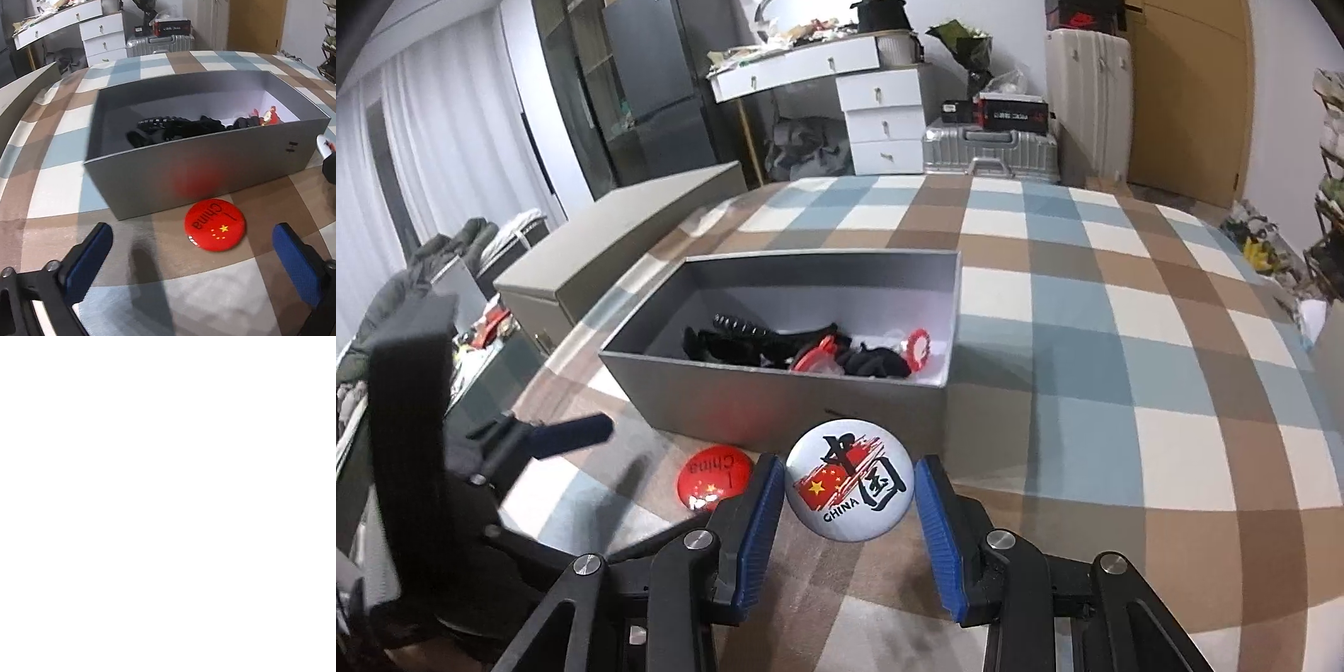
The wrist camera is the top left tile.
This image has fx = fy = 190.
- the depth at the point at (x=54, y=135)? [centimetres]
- Its depth is about 23.0 cm.
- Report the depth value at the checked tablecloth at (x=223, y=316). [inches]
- Approximately 3.5 in.
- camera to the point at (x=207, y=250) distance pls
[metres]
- 0.119 m.
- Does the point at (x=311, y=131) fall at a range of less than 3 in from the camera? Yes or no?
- no
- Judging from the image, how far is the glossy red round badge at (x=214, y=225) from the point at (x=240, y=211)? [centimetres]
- Approximately 2.4 cm.
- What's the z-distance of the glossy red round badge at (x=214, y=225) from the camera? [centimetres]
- About 12.5 cm.
